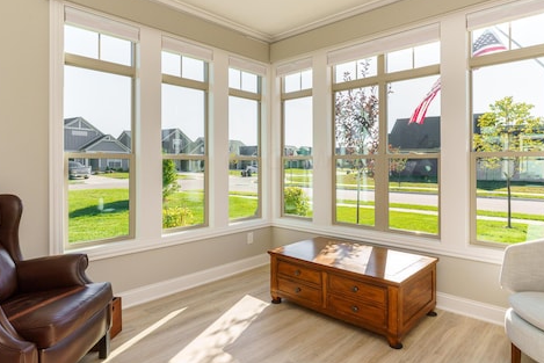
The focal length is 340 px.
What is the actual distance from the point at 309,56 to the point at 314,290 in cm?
262

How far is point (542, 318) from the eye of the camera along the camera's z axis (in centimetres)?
184

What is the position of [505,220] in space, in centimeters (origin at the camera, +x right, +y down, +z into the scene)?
(194, 33, 275)

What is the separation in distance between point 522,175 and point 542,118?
47cm

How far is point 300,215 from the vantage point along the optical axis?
434cm

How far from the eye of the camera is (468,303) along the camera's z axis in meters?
2.86

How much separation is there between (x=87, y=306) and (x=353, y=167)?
2690 millimetres

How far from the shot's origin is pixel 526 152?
2.58 meters

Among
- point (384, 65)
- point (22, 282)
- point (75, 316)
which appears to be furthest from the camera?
point (384, 65)

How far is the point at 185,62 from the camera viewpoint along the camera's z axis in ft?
12.2

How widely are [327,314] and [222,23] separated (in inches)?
126

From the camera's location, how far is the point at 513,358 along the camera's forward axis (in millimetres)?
2112

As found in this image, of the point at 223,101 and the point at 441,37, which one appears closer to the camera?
the point at 441,37

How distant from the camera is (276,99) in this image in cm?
441

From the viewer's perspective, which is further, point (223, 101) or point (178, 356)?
point (223, 101)

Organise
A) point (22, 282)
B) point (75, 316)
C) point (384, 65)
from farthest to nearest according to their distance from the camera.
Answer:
point (384, 65)
point (22, 282)
point (75, 316)

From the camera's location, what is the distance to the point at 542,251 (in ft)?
7.12

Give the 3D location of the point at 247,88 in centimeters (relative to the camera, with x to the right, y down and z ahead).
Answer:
(-30, -118, 432)

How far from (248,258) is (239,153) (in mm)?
1273

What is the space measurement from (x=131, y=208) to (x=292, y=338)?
191cm

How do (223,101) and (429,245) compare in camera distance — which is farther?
(223,101)

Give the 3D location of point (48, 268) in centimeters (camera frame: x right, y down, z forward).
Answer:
(-144, 55, 240)

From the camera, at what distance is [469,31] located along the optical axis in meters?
2.79
